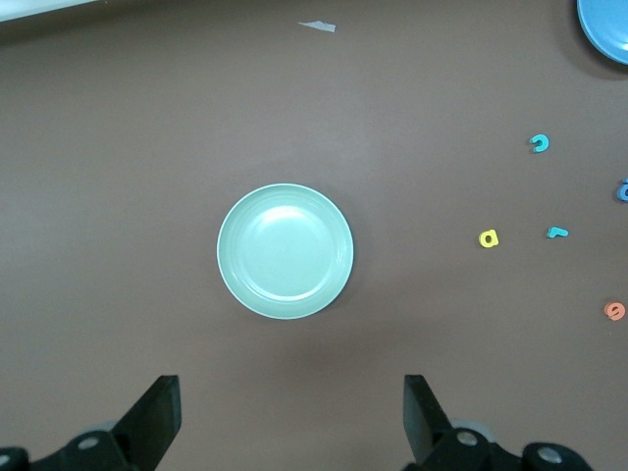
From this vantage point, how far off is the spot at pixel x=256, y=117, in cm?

56

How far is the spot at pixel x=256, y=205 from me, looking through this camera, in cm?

56

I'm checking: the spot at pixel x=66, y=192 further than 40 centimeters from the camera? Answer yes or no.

yes

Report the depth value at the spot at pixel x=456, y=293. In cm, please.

57

